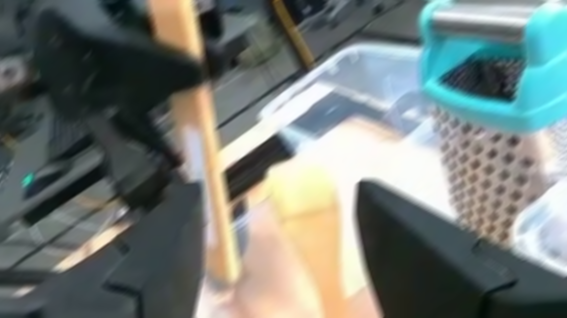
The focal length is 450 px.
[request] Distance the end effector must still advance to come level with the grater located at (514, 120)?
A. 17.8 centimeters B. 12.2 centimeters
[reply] A. 17.8 centimeters
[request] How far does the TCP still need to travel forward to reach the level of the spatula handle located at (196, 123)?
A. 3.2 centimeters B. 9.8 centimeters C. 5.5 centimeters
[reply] B. 9.8 centimeters
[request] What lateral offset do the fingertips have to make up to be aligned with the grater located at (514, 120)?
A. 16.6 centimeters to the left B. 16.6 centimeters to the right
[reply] B. 16.6 centimeters to the right
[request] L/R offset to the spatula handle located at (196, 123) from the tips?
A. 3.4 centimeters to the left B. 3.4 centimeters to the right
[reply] A. 3.4 centimeters to the left
